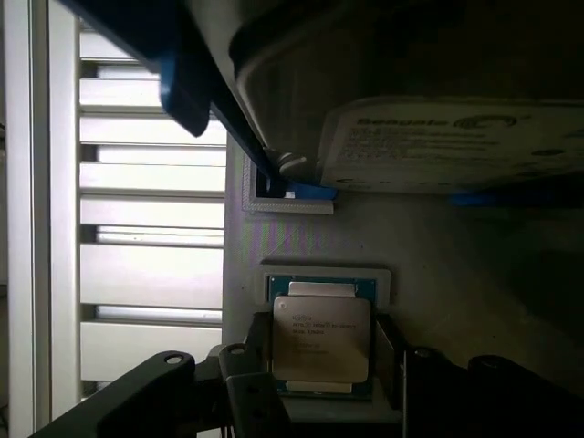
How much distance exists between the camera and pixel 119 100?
0.173m

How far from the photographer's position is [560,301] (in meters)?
0.160

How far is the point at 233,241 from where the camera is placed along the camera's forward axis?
0.167 meters

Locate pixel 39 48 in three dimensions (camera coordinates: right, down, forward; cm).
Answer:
(-12.4, -8.6, 17.5)

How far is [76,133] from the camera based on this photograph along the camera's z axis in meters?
0.175

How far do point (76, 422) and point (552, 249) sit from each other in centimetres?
18.6

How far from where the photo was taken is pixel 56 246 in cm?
17.9

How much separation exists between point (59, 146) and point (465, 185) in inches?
7.26

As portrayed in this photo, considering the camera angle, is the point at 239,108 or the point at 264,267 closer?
the point at 239,108

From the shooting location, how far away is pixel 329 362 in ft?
0.481

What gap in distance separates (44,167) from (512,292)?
0.765 ft

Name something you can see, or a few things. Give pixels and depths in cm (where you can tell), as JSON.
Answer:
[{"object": "upright silver hard drive", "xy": [438, 137]}, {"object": "cpu", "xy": [321, 337], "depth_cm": 14.7}, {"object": "blue bracket", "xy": [183, 82], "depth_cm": 3.8}]

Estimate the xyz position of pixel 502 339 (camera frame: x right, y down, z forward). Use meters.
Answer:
(0.097, 0.054, 0.164)

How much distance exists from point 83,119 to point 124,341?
0.112m

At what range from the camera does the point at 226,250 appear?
0.168m

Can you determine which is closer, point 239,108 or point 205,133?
point 239,108

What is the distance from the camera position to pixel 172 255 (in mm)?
176
